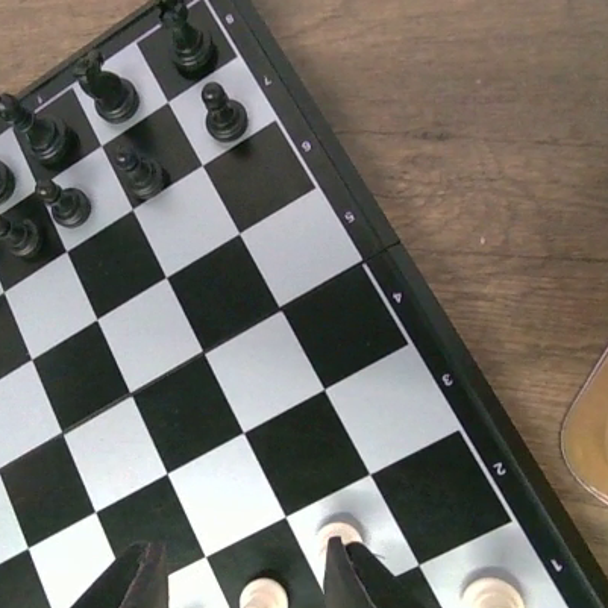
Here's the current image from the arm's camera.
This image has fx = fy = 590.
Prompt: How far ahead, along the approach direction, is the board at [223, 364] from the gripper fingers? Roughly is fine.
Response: 12cm.

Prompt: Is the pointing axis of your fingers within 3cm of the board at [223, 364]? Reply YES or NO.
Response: YES.

